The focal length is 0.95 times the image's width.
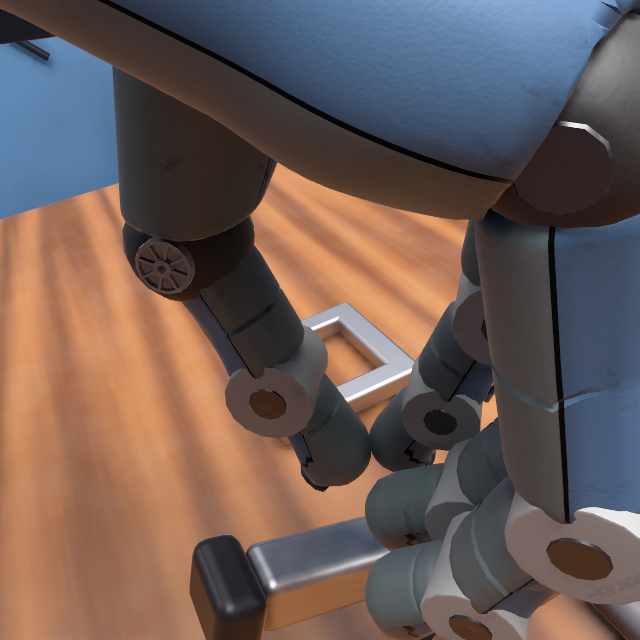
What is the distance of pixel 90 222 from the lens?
2.358 ft

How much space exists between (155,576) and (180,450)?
0.09 metres

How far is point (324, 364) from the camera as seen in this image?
0.692 feet

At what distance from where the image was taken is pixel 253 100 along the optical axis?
0.07 meters

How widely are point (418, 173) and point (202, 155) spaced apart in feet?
0.31

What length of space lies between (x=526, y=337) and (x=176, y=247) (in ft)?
0.35

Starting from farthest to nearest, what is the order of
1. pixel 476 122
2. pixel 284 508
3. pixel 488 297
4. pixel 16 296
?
1. pixel 16 296
2. pixel 284 508
3. pixel 488 297
4. pixel 476 122

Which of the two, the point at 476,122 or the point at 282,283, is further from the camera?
the point at 282,283

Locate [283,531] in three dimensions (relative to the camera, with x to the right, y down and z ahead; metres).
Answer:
(-0.019, 0.108, 0.313)

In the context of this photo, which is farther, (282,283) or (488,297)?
(282,283)

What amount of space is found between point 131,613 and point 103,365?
21.8 cm

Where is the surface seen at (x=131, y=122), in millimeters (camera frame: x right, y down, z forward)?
(-47, -49, 153)

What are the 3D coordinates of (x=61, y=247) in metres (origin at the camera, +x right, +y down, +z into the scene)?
(-0.282, -0.079, 0.670)

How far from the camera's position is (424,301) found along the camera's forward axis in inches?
18.41

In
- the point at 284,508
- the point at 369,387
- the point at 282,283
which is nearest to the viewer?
the point at 284,508

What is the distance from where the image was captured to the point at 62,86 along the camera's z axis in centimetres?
236.9

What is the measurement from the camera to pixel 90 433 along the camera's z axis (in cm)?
40.2

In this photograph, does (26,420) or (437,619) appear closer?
(437,619)

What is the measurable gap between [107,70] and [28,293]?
213.4cm

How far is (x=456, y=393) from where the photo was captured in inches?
7.25

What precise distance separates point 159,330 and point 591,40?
459mm

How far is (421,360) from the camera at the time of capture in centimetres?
19.1

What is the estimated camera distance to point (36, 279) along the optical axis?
612 millimetres
